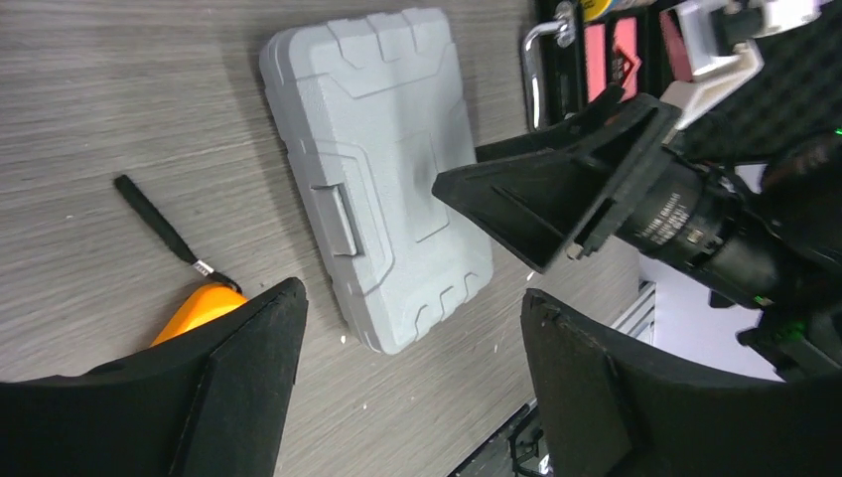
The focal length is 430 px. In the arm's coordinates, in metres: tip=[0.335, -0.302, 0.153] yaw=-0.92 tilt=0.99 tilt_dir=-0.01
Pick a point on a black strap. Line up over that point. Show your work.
Black strap: pixel (124, 186)
Where the gripper would land: (253, 244)
Offset right in the image ~ -0.061 m
Offset up in the image ~ 0.035 m
Image right, in the arm's axes = (cos(yaw), sin(yaw)) = (cos(-0.92), sin(-0.92)) = (0.606, -0.796)
Image up, in the arm's axes = (-sin(yaw), cos(yaw)) = (0.796, 0.606)
Move = offset right * image right + offset up * image up = -0.061 * (0.606, -0.796) + 0.035 * (0.796, 0.606) = (-0.009, 0.070) m
Target = tip + move = (0.335, -0.302) + (-0.009, 0.070) = (0.326, -0.232) m
Length of the move = sqrt((-0.009)**2 + 0.070**2) = 0.071 m
Lined up to begin with (within 0.02 m)? 0.071 >= 0.02, so no
